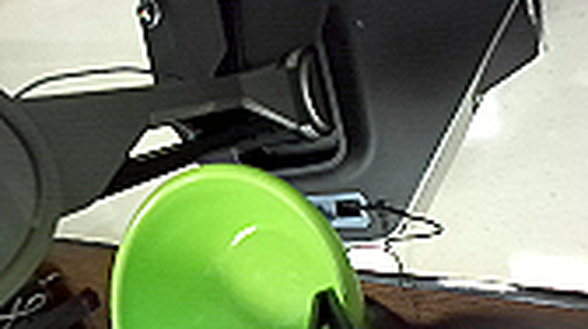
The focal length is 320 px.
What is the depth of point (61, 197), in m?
0.192
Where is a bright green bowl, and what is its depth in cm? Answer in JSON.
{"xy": [232, 253], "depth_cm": 19.0}
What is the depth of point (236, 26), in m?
0.574
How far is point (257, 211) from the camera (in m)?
0.178
